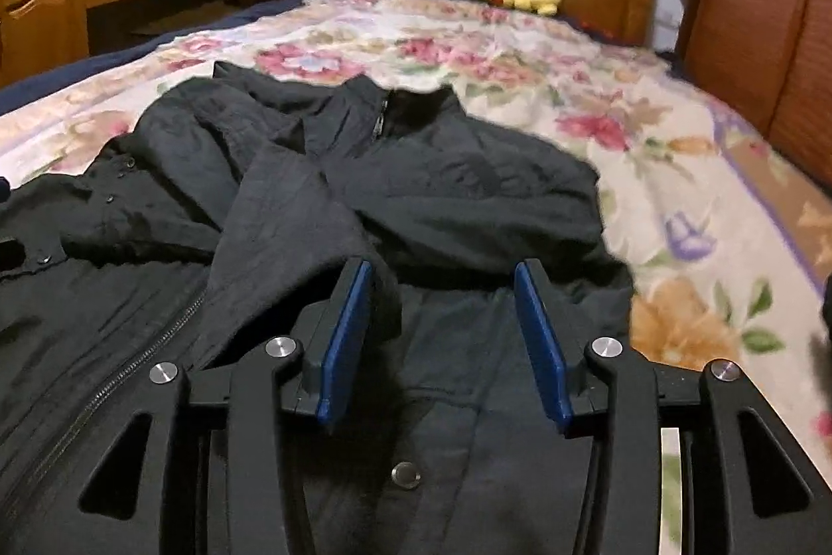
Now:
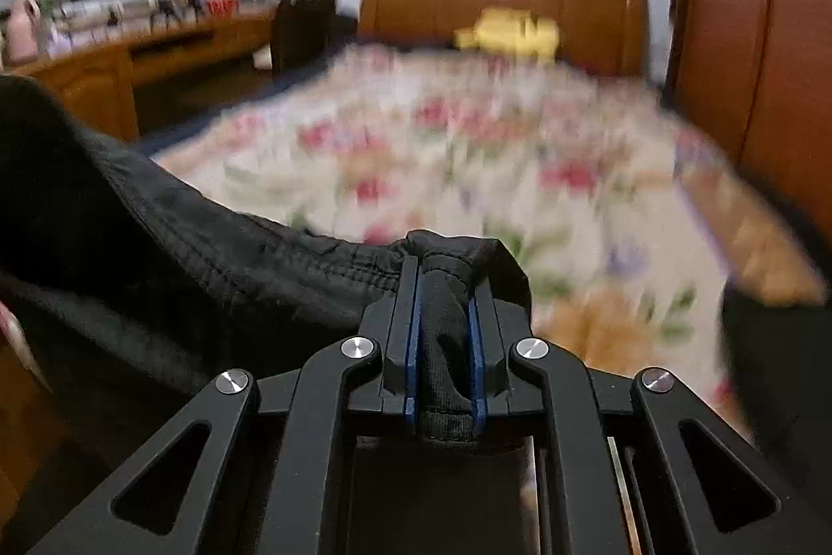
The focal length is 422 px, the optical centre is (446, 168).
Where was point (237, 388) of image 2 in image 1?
on the gripper
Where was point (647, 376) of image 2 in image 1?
on the gripper
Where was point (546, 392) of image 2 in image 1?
on the gripper
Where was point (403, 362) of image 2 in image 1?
on the gripper
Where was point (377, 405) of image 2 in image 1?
on the gripper
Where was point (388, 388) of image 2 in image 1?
on the gripper
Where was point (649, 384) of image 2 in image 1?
on the gripper
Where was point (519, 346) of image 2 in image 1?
on the gripper
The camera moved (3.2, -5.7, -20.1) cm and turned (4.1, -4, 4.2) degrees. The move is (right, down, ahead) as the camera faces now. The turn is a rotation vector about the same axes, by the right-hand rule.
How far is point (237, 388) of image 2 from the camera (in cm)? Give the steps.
Same point in image 1: it moves with the camera, so can't triangulate
Estimated depth ≈ 6.1 cm
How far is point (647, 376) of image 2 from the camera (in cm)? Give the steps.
Same point in image 1: it moves with the camera, so can't triangulate
Estimated depth ≈ 6.5 cm
